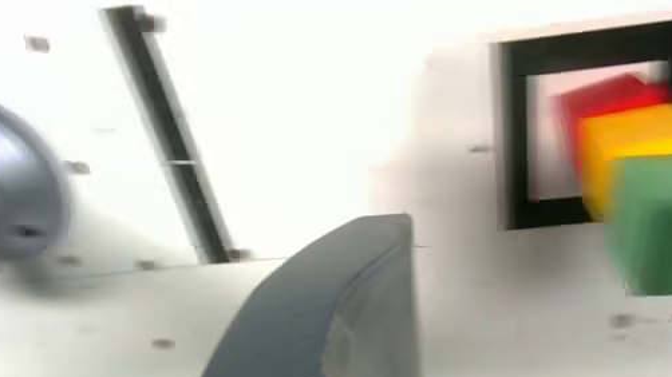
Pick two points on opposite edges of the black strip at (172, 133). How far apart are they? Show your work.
Actual size ≈ 14.8 cm
Edges: (122, 7), (223, 263)
Size in the image = √((223 − 122)² + (263 − 7)²) = 275 px
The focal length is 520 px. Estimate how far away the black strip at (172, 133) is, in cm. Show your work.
Distance from the camera = focal length × actual size ÷ size in the image = 520 × 14.8 ÷ 275 = 28.0 cm
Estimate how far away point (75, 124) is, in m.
0.287
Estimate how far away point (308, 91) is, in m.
0.272
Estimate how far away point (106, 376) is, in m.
0.393
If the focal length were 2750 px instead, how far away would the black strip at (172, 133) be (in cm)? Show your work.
Distance from the camera = focal length × actual size ÷ size in the image = 2750 × 14.8 ÷ 275 = 148.0 cm
